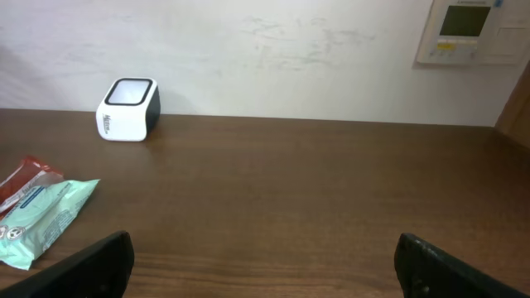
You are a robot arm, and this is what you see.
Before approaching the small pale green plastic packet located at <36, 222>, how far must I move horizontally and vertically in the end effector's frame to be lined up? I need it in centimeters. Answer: 23.2 cm left; 11.0 cm down
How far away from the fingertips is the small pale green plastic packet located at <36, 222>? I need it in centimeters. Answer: Approx. 29.3 cm
